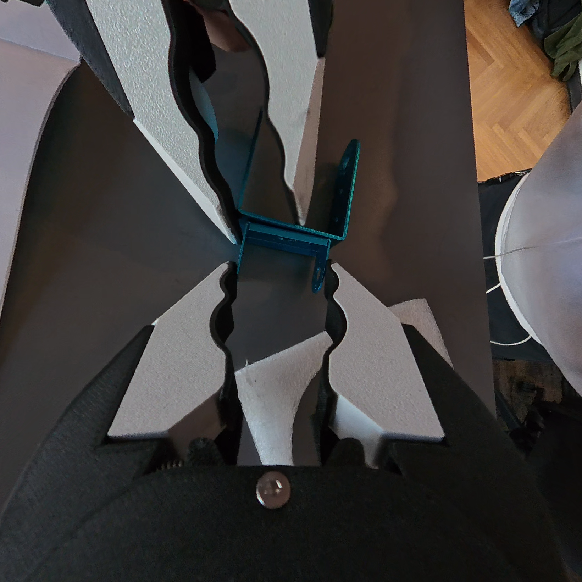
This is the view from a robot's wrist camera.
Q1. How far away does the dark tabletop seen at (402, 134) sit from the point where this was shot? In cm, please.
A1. 19

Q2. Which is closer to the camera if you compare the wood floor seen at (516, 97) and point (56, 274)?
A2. point (56, 274)

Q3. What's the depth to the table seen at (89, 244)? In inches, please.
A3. 5

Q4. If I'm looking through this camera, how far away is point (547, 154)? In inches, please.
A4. 11

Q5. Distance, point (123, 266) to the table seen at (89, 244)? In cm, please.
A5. 2

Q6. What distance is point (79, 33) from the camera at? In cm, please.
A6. 9

